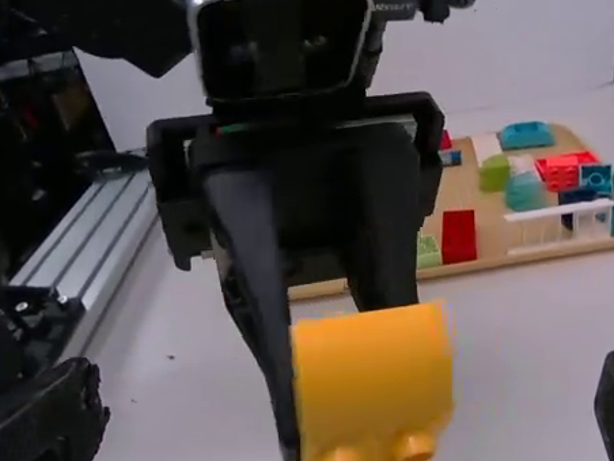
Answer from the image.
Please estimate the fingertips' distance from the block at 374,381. About 0.01 m.
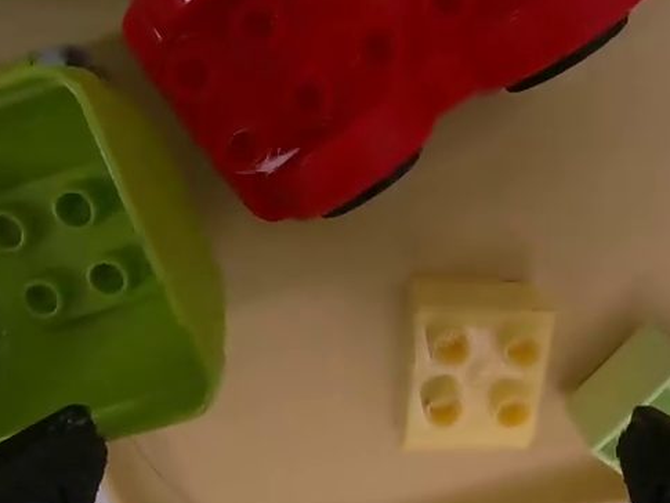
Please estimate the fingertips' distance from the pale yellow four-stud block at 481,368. About 0.04 m.
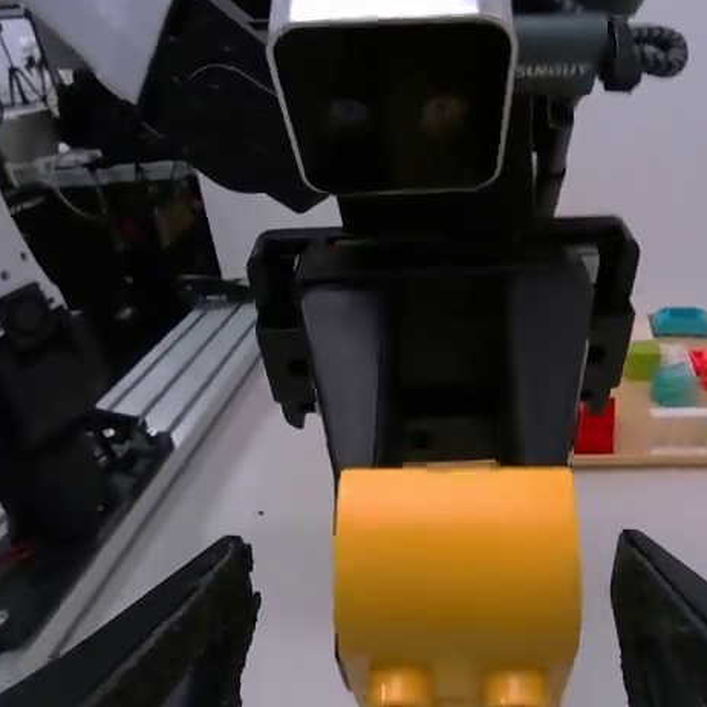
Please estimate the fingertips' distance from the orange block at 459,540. About 0.02 m.
